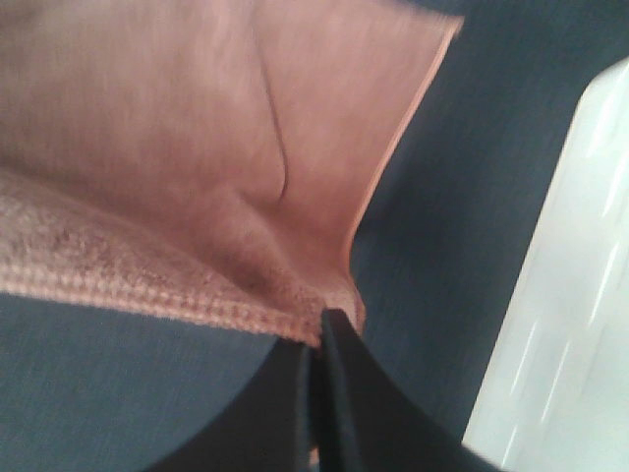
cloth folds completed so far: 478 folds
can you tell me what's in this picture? a pinkish-brown cloth is bunched up on a dark surface, with a dark gripper at its edge and a smooth white object on the right.
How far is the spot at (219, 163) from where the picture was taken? The spot at (219, 163) sits 288 millimeters from the camera.
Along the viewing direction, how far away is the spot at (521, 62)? In this image, the depth of the spot at (521, 62) is roughly 320 millimeters.
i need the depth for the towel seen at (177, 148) The distance from the camera to the towel seen at (177, 148) is 286 millimeters.
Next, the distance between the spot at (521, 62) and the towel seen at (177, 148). The segment joining the spot at (521, 62) and the towel seen at (177, 148) has a length of 224 millimeters.
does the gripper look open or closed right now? it looks closed, with its dark tip right at the edge of the cloth.
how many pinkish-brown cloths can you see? there's one pinkish-brown cloth.
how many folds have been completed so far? 478 folds
